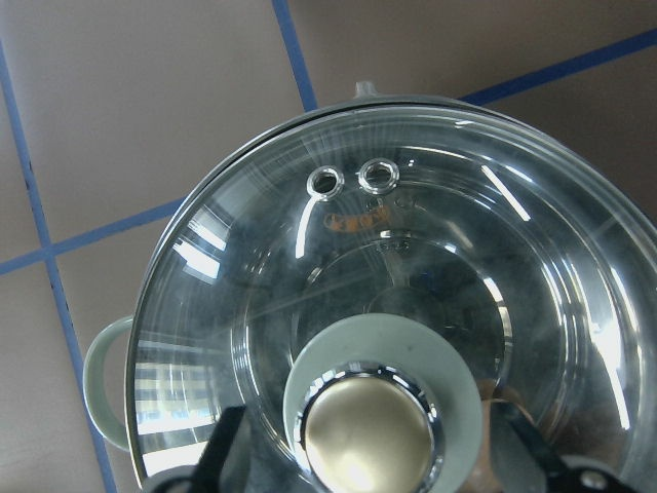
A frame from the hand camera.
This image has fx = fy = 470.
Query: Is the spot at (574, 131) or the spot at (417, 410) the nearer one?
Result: spot at (417, 410)
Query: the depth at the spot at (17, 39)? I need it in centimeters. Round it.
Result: 40
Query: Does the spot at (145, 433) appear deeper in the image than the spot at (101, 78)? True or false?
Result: false
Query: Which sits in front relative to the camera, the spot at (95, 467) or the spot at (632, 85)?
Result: spot at (632, 85)
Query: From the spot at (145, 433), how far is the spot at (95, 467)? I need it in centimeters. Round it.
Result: 21
